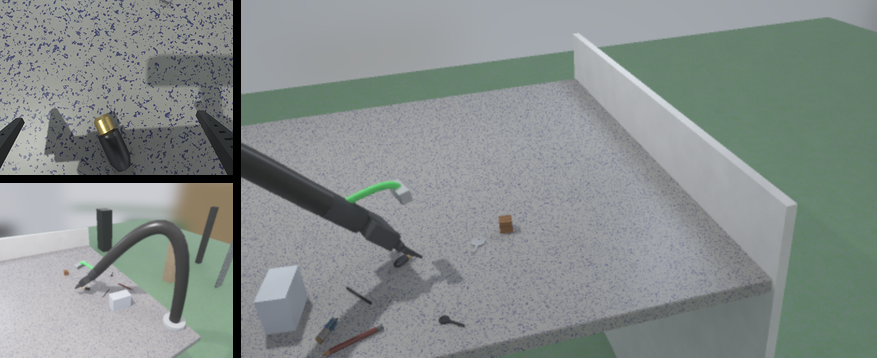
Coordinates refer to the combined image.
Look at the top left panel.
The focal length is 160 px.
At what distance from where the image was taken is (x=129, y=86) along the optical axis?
0.135 meters

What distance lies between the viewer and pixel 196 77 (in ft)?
0.460

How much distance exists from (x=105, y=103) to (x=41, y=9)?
10.0cm

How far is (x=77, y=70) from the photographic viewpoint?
0.134 m

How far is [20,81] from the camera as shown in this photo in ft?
0.427

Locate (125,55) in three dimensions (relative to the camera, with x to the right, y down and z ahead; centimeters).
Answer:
(0.8, -2.8, 13.9)

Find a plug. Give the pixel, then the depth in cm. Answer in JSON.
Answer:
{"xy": [113, 143], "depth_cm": 11.2}

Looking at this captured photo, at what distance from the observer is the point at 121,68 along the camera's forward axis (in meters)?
0.137

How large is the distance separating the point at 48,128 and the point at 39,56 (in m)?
0.060

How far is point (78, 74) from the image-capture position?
0.439 feet

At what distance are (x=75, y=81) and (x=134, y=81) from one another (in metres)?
0.050

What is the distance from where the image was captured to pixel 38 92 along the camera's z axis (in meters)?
0.130

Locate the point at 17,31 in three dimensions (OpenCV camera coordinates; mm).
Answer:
(-85, -48, 136)

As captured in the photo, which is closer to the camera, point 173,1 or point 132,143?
point 132,143

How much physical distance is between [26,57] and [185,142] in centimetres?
15.0

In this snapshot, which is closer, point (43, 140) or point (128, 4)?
point (43, 140)

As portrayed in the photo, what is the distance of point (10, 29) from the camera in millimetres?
135
